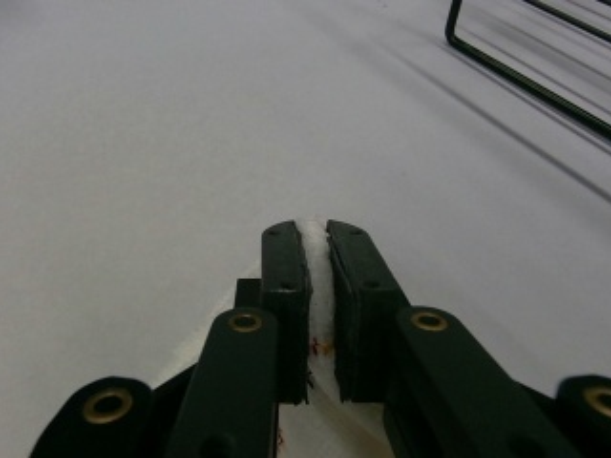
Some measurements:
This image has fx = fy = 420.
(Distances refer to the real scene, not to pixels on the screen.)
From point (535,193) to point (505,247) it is 2.8 cm.
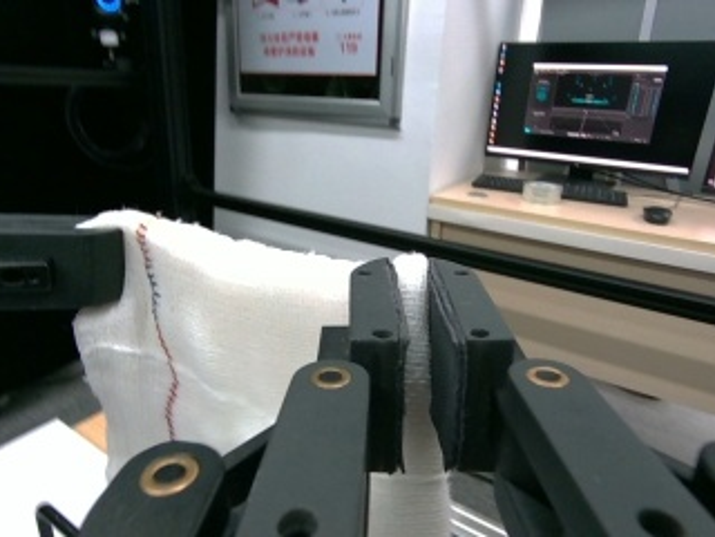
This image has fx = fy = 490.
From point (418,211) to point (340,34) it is 52.7 cm.
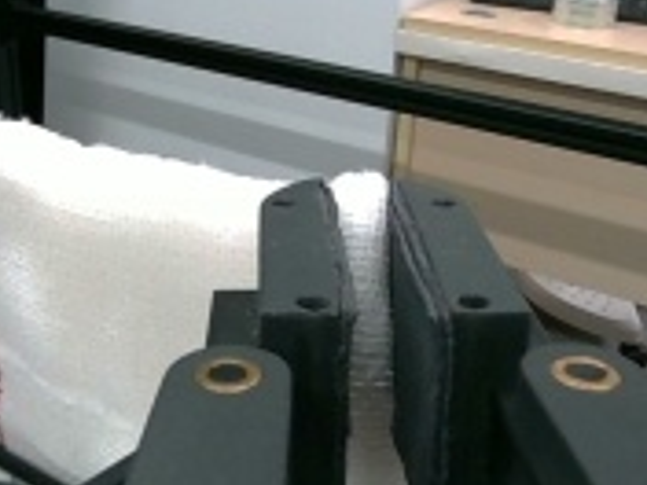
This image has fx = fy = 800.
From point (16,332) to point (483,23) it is 125.6 cm.
